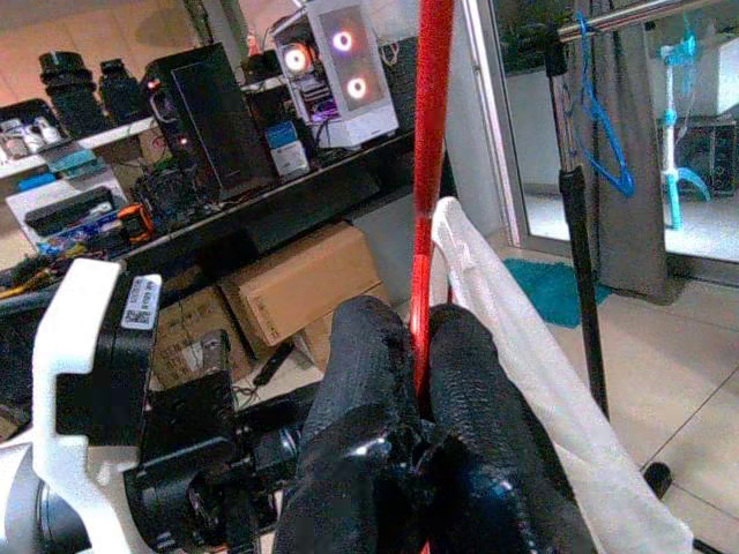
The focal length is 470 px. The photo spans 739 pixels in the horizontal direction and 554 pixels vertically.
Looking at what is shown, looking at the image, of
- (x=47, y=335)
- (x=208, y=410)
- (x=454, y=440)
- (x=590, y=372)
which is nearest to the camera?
(x=454, y=440)

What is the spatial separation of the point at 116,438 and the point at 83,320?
3.6 cm

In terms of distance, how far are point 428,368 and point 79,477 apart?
0.114 meters

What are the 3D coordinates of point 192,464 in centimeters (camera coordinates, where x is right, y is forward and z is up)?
(-5.7, 15.0, -6.3)

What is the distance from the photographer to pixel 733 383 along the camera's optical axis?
1.028 meters

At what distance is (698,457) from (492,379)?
1172 millimetres

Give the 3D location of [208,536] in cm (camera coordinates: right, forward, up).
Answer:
(-5.3, 15.3, -8.8)

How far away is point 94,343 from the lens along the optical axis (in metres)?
0.122

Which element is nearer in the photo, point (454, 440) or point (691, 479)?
point (454, 440)

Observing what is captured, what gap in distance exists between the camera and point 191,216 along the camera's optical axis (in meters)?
1.222

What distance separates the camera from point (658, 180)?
110.8 cm

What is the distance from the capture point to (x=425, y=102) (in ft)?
0.216

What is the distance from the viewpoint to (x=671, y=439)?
0.989 metres

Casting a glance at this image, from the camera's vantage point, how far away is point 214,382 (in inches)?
7.11

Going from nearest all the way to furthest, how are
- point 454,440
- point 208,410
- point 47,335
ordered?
point 454,440, point 47,335, point 208,410

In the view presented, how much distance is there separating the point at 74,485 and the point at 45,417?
25mm

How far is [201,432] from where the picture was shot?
154 mm

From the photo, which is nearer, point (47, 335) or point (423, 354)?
point (423, 354)

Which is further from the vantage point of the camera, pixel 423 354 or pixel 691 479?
pixel 691 479

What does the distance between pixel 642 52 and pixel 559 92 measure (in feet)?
1.929

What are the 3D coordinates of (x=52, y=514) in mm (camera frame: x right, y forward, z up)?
(-98, 144, -75)

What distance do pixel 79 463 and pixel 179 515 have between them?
1.46 inches

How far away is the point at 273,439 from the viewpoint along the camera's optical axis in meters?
0.173
